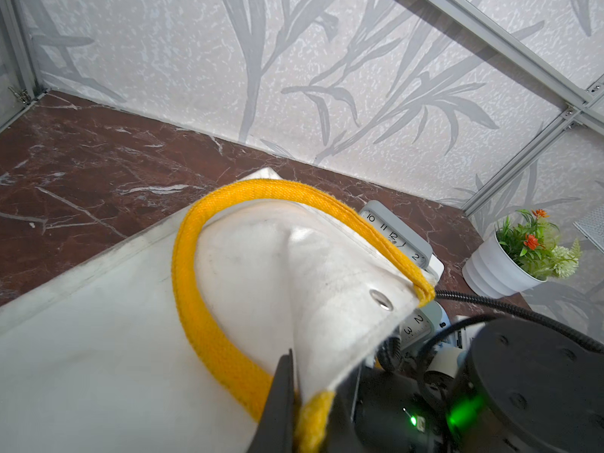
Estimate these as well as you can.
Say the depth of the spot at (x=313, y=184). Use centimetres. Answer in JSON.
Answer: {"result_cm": 60.5}
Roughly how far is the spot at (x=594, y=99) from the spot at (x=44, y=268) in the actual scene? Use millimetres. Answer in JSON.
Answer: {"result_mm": 1150}
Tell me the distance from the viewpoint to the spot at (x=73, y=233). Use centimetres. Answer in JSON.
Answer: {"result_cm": 32.7}
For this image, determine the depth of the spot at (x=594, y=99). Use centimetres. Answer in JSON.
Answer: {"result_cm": 63.1}
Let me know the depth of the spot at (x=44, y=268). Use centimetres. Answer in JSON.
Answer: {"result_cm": 29.1}
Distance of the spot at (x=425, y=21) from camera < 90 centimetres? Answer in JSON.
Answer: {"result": true}
